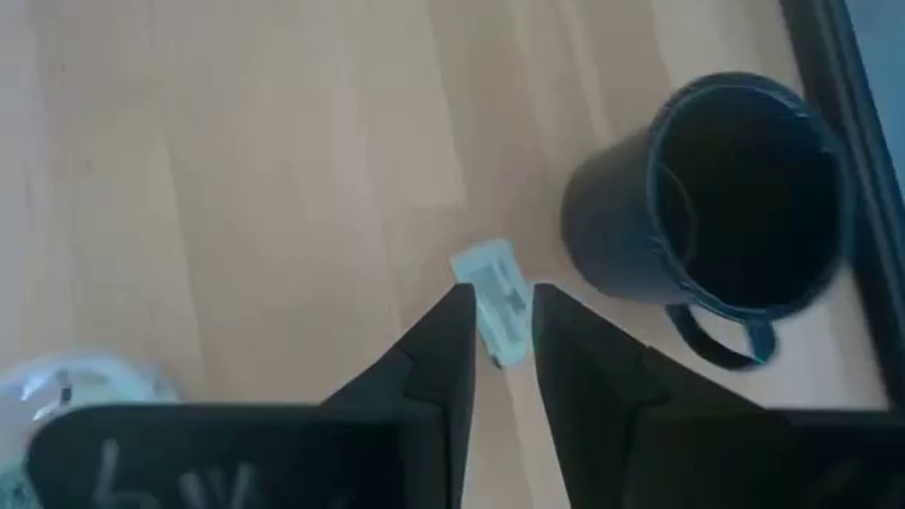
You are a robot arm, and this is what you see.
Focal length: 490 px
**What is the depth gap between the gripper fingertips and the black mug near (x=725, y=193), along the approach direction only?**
about 15.2 centimetres

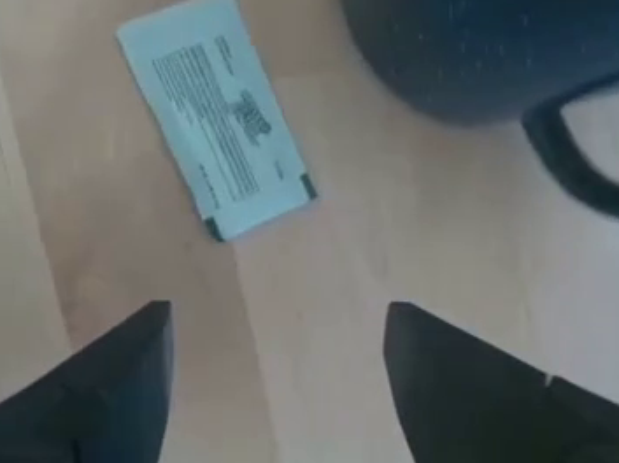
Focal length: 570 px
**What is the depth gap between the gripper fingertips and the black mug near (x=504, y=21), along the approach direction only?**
about 3.9 centimetres

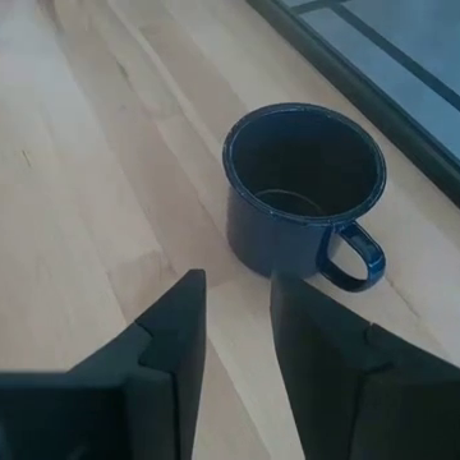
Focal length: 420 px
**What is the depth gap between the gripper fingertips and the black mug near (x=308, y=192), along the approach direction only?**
about 23.0 centimetres

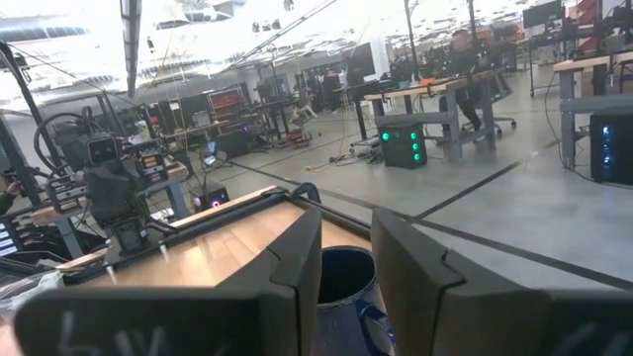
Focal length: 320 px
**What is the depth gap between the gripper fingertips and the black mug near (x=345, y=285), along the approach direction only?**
about 20.5 centimetres

